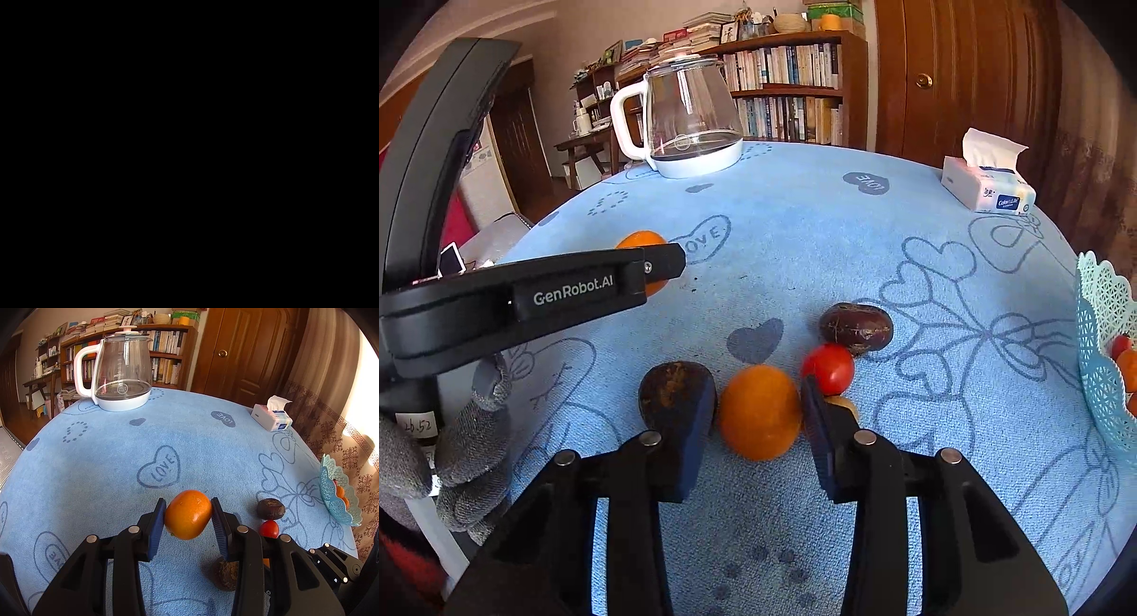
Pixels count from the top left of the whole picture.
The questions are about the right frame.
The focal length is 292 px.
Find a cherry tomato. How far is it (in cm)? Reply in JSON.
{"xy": [830, 367], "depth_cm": 13.5}
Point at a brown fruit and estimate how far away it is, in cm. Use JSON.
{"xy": [668, 394], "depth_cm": 13.0}
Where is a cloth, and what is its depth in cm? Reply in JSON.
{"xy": [805, 237], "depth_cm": 24.6}
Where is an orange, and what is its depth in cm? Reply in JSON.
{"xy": [759, 417], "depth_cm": 10.5}
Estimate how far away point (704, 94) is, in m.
0.331
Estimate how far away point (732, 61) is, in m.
1.030
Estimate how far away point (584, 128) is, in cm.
172.8
